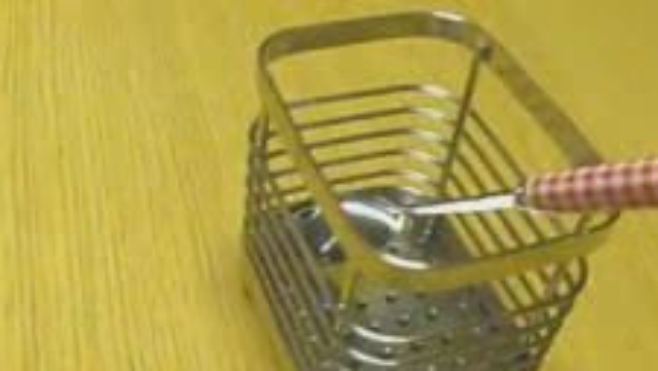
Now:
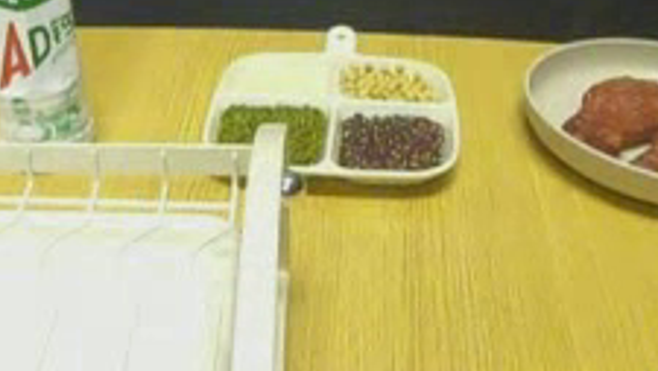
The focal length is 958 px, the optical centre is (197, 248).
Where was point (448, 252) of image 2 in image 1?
[59, 33]
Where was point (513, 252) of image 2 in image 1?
[133, 23]
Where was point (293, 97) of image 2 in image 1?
out of view
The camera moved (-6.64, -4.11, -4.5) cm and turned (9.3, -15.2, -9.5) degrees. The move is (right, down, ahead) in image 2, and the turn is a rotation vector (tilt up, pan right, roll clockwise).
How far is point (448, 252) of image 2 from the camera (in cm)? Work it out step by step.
Same point in image 1: (59, 33)
Lens distortion: too large to triangulate
Estimated depth ≈ 47.2 cm
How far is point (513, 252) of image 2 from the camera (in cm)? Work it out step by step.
Same point in image 1: (133, 23)
Lens distortion: too large to triangulate
Estimated depth ≈ 46.8 cm
